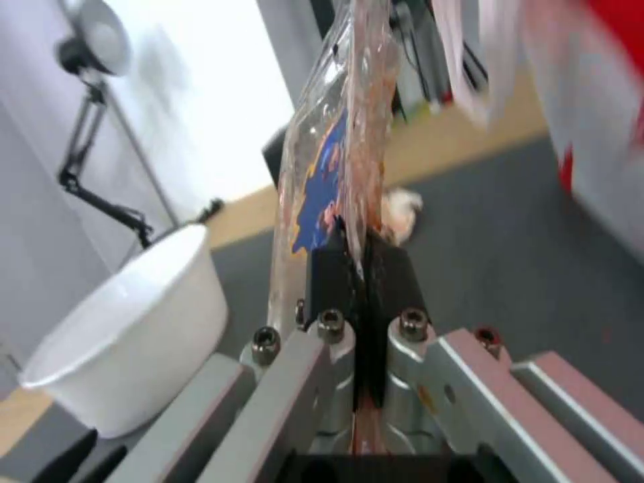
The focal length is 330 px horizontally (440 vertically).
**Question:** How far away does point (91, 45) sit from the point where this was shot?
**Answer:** ~703 mm

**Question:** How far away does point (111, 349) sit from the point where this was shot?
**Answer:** ~322 mm

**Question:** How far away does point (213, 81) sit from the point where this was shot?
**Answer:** ~865 mm

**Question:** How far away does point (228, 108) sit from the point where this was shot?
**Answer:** ~885 mm

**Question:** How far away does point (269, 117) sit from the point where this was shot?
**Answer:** ~864 mm

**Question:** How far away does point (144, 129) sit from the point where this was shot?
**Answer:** ~992 mm

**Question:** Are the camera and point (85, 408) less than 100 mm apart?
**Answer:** No

